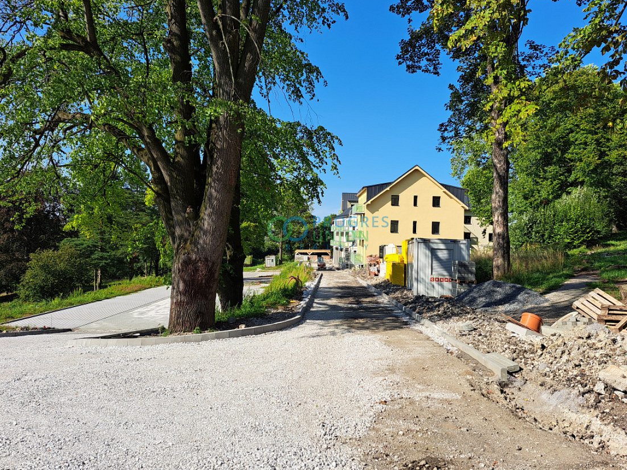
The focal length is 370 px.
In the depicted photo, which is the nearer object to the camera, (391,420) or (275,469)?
(275,469)

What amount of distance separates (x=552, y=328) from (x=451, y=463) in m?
5.03

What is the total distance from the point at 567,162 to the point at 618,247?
55.4 feet

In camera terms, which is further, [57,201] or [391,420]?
[57,201]

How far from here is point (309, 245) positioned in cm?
6978

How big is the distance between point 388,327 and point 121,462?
6864 mm

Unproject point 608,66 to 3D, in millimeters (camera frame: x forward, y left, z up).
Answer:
(5910, -4886, 2781)

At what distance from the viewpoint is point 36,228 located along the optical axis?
2719 cm

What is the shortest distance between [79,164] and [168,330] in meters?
5.61

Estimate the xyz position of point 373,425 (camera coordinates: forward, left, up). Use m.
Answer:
(3.73, -0.61, -1.94)

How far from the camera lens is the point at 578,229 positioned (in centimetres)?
2190

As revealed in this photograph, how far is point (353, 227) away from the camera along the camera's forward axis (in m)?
42.5

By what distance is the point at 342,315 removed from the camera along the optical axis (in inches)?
436

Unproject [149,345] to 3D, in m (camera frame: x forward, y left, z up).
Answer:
(7.49, 3.26, -2.20)

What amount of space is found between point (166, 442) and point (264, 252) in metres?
59.5

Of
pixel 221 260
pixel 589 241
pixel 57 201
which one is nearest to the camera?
pixel 221 260

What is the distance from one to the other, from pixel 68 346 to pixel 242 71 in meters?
6.90

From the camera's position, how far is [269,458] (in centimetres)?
311

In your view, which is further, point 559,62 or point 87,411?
point 559,62

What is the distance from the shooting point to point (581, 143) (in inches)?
1172

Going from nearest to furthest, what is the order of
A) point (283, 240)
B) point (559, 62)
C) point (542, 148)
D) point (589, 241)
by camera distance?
point (559, 62), point (589, 241), point (542, 148), point (283, 240)

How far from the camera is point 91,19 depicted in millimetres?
7830

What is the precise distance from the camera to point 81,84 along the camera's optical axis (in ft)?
24.3
